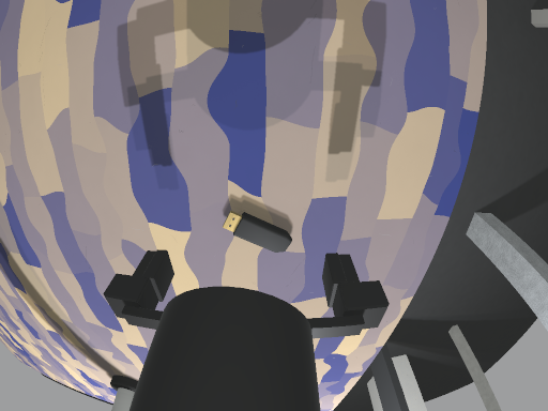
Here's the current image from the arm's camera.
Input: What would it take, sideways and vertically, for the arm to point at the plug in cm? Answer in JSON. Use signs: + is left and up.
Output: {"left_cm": -0.7, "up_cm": 0.5}
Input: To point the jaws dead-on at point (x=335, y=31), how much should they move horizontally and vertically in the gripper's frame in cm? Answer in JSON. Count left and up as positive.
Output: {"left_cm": -5.4, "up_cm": 13.7}
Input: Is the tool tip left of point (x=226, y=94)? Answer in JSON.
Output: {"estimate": false}
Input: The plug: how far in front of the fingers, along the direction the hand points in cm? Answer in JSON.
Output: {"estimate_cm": 3.1}
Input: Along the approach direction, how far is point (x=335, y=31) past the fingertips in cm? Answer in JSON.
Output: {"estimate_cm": 4.2}
